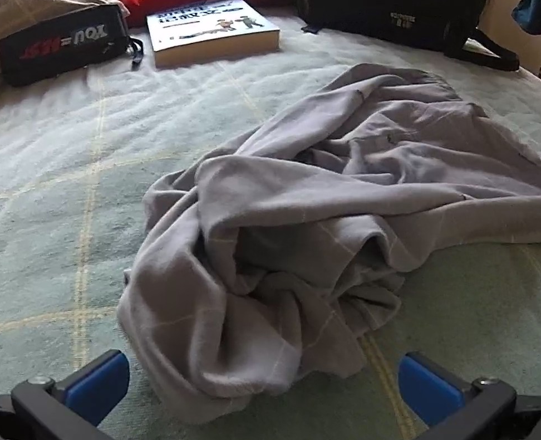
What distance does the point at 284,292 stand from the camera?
20.8 centimetres

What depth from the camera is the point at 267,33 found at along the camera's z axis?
22.54 inches

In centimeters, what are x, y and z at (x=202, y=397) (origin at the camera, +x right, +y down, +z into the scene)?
(-2.8, 7.2, 15.7)

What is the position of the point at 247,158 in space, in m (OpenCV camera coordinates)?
(-0.012, -0.032, 0.217)

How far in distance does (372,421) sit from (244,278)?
0.099 metres

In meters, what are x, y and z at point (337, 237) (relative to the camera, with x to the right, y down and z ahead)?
(0.033, 0.008, 0.201)

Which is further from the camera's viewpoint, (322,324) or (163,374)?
(322,324)

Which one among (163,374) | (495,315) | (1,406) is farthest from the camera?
(495,315)

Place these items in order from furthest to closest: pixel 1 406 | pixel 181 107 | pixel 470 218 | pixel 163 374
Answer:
pixel 181 107 → pixel 470 218 → pixel 163 374 → pixel 1 406

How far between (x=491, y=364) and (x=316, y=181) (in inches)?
5.90

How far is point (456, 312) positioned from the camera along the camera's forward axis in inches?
9.28

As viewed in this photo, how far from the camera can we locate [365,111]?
0.404 meters

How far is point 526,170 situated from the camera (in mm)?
354

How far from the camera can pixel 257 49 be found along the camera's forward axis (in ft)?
1.884

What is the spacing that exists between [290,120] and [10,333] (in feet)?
0.932

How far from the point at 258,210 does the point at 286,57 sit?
0.419 metres

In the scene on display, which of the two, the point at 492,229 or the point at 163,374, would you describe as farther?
the point at 492,229

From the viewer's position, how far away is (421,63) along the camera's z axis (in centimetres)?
58.2

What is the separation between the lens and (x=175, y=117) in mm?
414

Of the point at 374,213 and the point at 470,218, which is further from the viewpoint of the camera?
the point at 470,218

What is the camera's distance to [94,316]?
0.226 m

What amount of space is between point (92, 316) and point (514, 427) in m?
0.223

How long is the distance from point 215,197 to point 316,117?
20.5 cm
